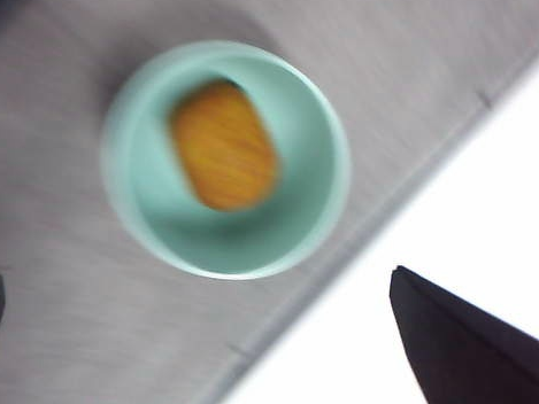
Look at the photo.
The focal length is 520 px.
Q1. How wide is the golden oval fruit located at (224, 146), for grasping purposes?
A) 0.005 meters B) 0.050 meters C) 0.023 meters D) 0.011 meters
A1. B

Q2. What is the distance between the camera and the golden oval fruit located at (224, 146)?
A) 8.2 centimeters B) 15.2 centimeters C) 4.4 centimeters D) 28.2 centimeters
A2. D

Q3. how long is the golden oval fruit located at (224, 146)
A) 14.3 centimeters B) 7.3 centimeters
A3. B

